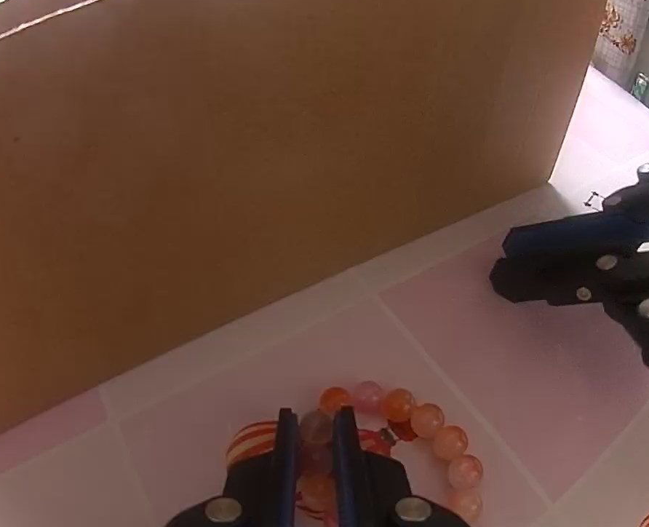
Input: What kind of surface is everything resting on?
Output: A pink and white checked surface
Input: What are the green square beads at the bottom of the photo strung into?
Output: The beads are round and orange-pink, not green and square, and they form a loop like a bracelet.
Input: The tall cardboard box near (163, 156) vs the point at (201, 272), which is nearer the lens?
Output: the tall cardboard box near (163, 156)
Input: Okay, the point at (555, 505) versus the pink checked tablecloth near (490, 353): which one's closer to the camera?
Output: the point at (555, 505)
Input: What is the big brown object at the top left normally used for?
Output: Packing and storing things
